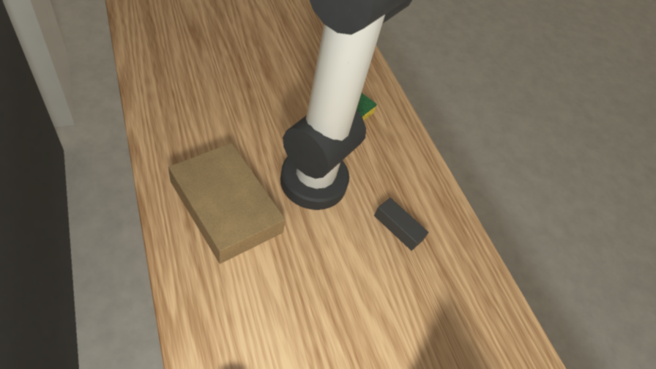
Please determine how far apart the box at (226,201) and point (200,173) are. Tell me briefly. 7 cm or so.
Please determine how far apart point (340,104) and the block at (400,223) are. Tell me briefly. 27 cm or so.
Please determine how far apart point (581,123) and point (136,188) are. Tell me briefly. 224 cm or so.
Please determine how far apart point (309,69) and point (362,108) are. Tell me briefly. 18 cm or so.
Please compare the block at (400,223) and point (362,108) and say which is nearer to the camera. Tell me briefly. That would be the block at (400,223).
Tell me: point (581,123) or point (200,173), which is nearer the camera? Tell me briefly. Closer: point (200,173)
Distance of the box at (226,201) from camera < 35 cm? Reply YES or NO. NO
